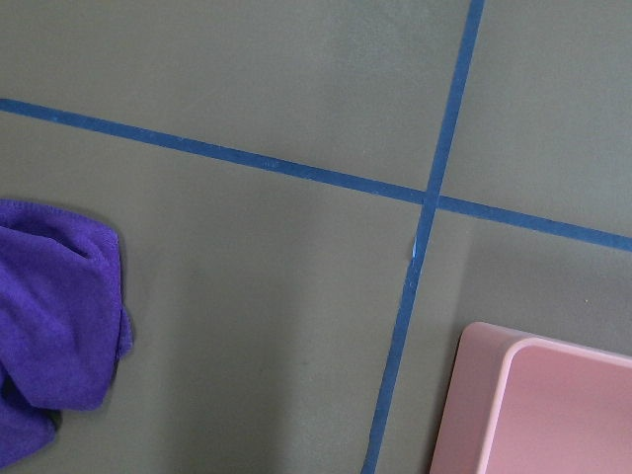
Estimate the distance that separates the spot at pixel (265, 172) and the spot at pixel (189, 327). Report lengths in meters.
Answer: Roughly 0.129 m
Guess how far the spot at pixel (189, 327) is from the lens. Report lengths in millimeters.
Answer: Roughly 342 mm
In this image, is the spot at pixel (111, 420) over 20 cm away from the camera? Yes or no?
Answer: Yes
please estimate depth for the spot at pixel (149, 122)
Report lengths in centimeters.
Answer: Roughly 34.2 cm
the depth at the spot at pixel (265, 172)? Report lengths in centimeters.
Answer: Roughly 34.0 cm
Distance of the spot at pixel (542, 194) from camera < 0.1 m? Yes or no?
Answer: No
